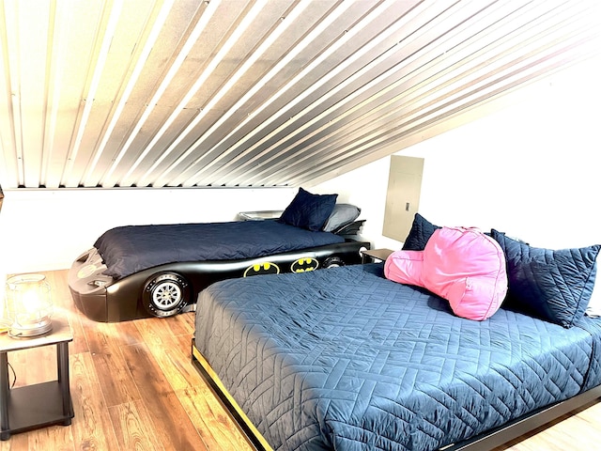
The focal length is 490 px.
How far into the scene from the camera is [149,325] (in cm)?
342

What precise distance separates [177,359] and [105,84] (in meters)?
1.63

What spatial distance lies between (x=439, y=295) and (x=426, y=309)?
24 centimetres

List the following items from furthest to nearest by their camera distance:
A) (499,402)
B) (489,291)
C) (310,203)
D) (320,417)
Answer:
(310,203)
(489,291)
(499,402)
(320,417)

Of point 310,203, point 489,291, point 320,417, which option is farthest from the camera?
point 310,203

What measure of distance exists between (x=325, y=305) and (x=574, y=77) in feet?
6.34

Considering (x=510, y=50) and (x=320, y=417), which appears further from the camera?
(x=510, y=50)

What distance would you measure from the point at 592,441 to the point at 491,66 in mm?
2014

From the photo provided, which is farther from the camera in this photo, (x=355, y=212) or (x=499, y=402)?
(x=355, y=212)

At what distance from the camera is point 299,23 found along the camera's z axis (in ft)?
7.12

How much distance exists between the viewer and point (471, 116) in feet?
11.1

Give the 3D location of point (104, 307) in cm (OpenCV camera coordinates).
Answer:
(-136, 57, 337)

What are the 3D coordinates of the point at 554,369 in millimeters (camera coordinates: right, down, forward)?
(1194, 678, 2281)

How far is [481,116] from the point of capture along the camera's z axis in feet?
11.0

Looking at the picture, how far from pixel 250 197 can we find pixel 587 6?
375 centimetres

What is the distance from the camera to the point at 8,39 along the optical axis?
205cm

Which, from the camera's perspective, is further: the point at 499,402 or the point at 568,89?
the point at 568,89

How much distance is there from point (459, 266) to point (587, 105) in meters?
1.16

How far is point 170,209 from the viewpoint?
4938 millimetres

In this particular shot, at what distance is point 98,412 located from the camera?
239 centimetres

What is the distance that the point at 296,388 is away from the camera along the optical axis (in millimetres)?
1853

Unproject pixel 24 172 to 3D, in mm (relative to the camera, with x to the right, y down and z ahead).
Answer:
(-2185, -421, 3848)

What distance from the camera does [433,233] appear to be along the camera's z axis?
316cm
